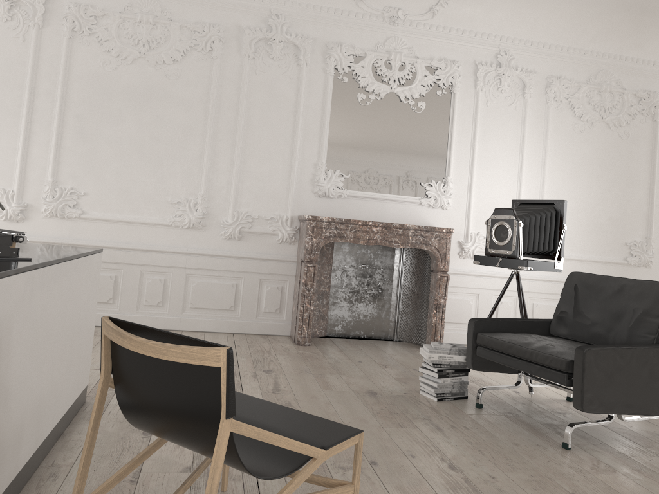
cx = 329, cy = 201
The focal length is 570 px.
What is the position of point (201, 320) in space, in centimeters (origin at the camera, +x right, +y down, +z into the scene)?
(-127, 118, 565)

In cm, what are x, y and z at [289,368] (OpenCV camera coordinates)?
(-31, 132, 450)

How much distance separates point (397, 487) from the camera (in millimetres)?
2513

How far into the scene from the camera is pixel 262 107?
5868 mm

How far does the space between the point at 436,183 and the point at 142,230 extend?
311 centimetres

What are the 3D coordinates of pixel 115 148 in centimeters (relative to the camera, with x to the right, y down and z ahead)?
(-209, -52, 557)

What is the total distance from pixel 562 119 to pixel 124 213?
491 cm

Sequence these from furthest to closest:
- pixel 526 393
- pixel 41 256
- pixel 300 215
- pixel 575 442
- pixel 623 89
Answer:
1. pixel 623 89
2. pixel 300 215
3. pixel 526 393
4. pixel 575 442
5. pixel 41 256

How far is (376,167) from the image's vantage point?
609 centimetres

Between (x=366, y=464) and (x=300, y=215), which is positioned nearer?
(x=366, y=464)

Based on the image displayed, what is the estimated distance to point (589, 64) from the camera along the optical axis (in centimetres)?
663

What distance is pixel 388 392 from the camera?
4.03 meters

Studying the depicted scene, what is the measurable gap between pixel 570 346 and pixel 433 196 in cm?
285

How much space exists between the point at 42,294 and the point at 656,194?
6.77m

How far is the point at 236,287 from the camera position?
5750mm

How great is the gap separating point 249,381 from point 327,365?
88cm

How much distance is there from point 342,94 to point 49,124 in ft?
9.57

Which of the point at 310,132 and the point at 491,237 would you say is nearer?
the point at 491,237

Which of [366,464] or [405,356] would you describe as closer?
[366,464]

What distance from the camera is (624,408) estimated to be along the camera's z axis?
3237 mm

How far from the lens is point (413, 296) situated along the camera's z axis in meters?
6.05

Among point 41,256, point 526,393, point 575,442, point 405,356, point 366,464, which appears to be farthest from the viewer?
point 405,356

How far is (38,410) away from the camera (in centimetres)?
231
